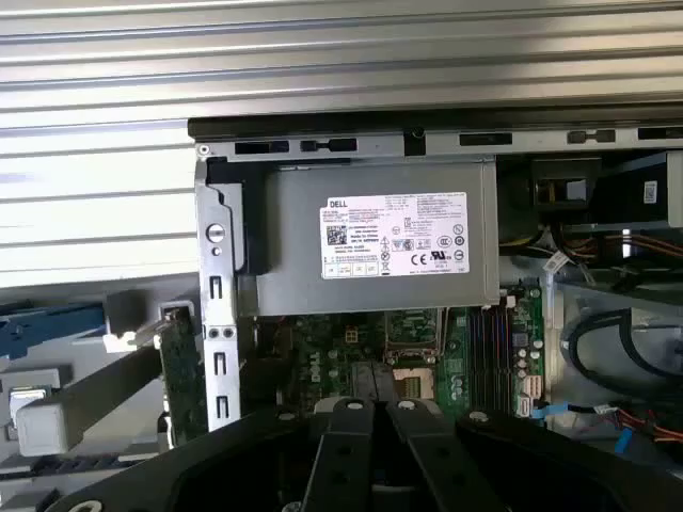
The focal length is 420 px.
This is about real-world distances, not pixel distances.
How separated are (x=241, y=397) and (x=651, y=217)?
0.24 metres

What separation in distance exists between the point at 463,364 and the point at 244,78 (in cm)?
31.7

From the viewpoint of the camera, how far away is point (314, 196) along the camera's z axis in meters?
0.22

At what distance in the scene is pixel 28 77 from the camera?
36.9 cm

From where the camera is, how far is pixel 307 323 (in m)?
0.37

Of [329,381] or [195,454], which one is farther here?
[329,381]

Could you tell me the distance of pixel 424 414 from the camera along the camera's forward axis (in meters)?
0.11

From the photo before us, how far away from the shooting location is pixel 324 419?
113 mm

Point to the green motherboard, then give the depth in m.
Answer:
(320,356), 0.368 m

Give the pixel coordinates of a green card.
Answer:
[183, 363]

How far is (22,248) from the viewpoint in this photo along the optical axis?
1.234ft

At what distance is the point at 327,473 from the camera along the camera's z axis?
0.08 m

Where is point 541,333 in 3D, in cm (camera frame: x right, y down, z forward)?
(17.6, 6.4, 37.1)

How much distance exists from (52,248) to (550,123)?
1.330ft

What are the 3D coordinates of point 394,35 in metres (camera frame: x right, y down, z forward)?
(0.046, -0.199, 0.369)

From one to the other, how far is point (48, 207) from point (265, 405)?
0.29 m

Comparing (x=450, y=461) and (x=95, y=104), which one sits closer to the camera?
(x=450, y=461)

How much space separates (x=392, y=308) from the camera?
0.736 ft

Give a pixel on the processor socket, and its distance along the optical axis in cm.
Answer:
[414,374], 36.9 cm

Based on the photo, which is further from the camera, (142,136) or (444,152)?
(142,136)
